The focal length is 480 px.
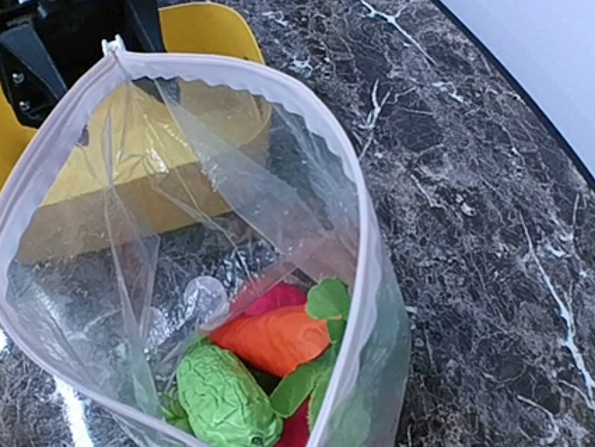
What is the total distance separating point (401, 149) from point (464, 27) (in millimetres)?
279

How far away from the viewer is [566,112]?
0.53 meters

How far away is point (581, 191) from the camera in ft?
1.61

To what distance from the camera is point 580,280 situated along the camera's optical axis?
43.6 centimetres

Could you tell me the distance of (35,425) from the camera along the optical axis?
0.36 m

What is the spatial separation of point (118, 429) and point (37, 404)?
0.278 ft

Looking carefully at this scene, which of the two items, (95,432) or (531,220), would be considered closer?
(95,432)

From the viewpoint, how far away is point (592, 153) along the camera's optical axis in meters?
0.51

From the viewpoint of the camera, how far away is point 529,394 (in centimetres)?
38.3

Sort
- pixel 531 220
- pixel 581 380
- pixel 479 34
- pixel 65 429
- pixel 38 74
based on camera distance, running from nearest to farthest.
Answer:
pixel 38 74 → pixel 65 429 → pixel 581 380 → pixel 531 220 → pixel 479 34

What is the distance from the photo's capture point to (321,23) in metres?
0.61

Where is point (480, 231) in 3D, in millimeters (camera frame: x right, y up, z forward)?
(185, -7, 462)

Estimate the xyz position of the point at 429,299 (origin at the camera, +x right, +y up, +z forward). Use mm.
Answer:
(121, -69, 427)

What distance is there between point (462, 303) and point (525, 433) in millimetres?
135

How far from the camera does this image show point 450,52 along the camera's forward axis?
0.59m

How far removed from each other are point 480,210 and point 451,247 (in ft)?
0.19

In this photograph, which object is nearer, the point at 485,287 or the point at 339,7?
the point at 485,287

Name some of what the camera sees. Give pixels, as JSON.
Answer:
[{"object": "orange-red plastic carrot", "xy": [269, 337]}]
